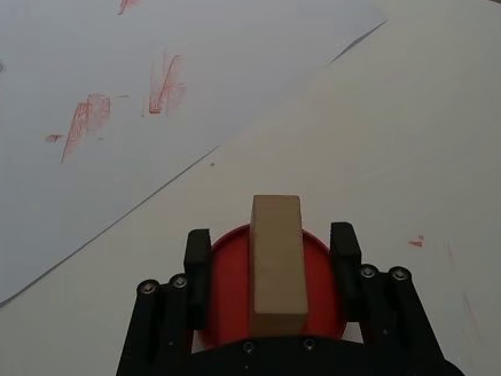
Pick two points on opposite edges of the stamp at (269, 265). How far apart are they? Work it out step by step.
True span ≈ 1.7 cm
Edge pixels: (250, 265), (304, 265)
Span in the image = 304 - 250 = 54 px
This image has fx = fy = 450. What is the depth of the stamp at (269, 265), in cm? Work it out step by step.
Distance = focal length · true span / span in the image = 450 · 1.7 / 54 = 14.2 cm
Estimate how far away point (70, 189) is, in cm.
21.9
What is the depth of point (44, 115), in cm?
24.6
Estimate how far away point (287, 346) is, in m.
0.111
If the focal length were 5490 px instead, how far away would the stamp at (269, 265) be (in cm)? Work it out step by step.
Distance = focal length · true span / span in the image = 5490 · 1.7 / 54 = 172.8 cm
